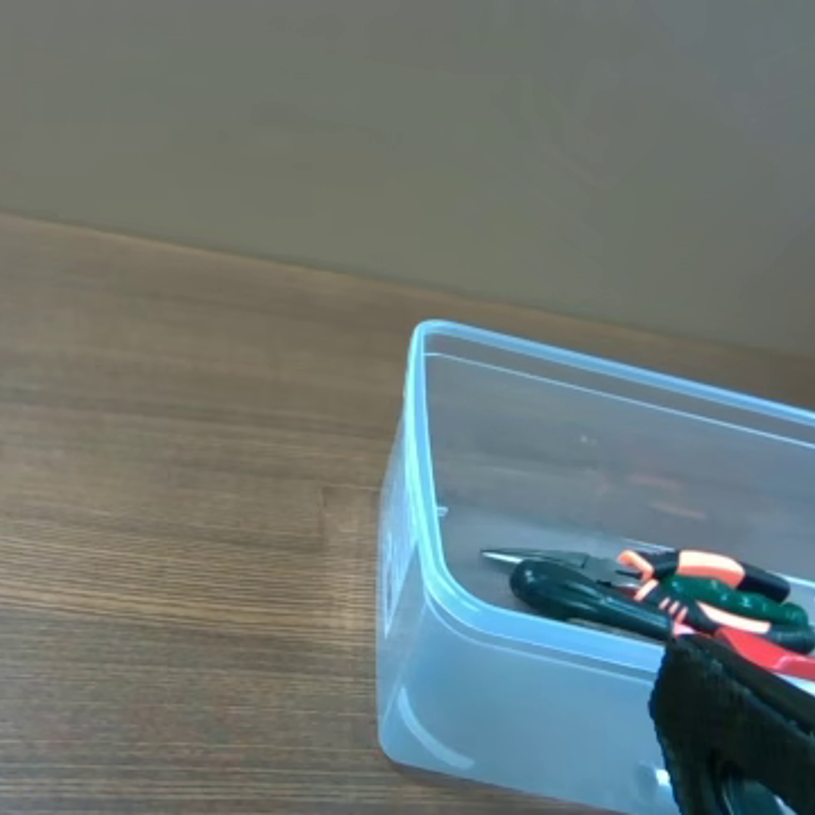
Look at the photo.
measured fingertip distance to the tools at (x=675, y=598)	325 millimetres
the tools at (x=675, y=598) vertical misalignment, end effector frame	170 millimetres down
